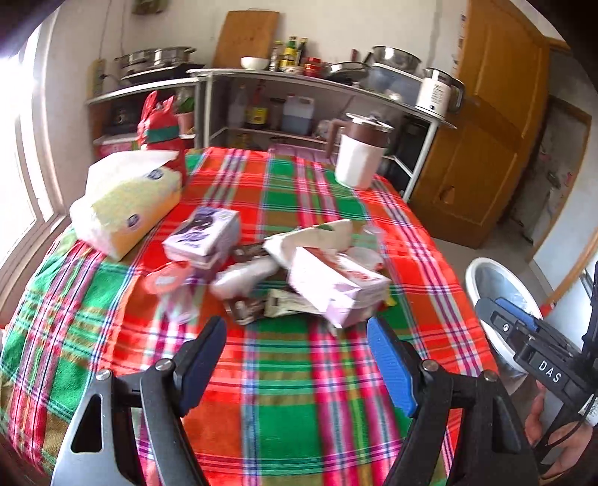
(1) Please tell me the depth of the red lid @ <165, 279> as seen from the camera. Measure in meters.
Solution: 0.160 meters
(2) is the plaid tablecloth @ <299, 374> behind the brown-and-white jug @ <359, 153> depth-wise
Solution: no
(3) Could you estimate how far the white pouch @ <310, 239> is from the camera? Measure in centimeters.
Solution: 21.7 centimeters
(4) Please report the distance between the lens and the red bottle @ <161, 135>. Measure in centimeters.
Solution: 25.9 centimeters
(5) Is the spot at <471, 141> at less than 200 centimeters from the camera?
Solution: yes
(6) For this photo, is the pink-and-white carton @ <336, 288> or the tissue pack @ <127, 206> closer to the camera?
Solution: the pink-and-white carton
